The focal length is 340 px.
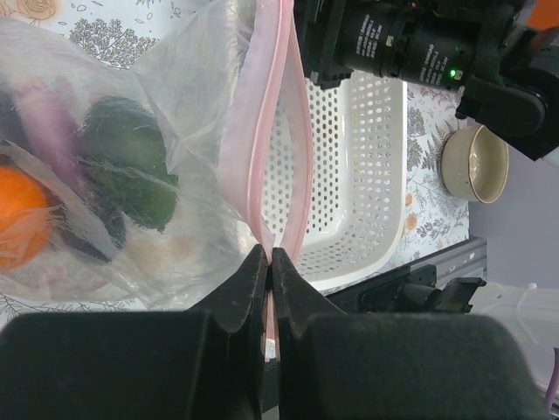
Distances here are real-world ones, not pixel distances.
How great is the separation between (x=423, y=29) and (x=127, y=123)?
0.881 feet

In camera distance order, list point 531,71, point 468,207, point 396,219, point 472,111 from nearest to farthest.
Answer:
point 531,71
point 472,111
point 396,219
point 468,207

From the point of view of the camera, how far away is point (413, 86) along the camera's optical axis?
565mm

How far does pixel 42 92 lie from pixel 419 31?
1.019 feet

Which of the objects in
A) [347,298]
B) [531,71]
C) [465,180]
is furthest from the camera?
[465,180]

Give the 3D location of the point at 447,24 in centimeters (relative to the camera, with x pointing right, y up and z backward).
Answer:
(13.1, 14.1, -25.3)

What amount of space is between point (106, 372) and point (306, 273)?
35.8cm

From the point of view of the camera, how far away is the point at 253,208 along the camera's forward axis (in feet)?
0.425

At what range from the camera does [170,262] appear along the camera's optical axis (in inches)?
13.94

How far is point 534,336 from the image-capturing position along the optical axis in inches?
14.92

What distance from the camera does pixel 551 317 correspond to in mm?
354

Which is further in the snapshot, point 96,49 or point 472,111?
point 96,49

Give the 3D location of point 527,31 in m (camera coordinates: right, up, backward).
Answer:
(0.185, 0.131, -0.246)

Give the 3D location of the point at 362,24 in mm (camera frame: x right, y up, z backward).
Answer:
(73, 153, -276)

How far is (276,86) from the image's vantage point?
0.131 metres

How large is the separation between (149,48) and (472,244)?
27.26 inches

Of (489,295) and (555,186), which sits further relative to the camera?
(555,186)

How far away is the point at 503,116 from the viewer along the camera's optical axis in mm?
238

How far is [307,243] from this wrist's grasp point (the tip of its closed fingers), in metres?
0.307

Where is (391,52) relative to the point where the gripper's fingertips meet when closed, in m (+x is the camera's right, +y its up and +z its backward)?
(0.098, 0.148, -0.127)

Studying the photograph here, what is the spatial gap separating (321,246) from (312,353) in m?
0.427

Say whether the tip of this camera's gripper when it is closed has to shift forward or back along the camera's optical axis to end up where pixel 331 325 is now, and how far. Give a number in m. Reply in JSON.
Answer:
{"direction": "back", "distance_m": 0.116}

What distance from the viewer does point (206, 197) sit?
351mm

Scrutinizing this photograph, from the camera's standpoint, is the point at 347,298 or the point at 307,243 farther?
the point at 347,298

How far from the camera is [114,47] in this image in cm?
31.7

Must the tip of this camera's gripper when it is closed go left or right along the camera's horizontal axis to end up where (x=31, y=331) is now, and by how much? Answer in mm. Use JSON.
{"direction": "left", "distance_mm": 22}

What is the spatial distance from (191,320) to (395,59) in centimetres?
30.1
